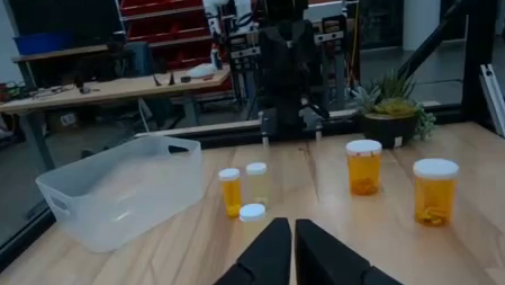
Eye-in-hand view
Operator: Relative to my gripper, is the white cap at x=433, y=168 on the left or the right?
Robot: Right.
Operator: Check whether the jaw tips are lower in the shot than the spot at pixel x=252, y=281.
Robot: No.
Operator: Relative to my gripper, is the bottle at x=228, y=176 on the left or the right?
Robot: Left.
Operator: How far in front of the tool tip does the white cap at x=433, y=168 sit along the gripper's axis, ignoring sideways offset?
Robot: 28.1 centimetres.
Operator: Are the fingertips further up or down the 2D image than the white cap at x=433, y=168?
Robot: Down.
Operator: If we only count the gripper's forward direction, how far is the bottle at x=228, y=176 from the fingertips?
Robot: 34.5 centimetres.
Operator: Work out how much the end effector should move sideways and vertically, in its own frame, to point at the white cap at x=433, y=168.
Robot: Right 17.4 centimetres, then down 7.4 centimetres.
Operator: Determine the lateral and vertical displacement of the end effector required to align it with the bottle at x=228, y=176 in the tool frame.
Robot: Left 5.8 centimetres, then down 10.7 centimetres.
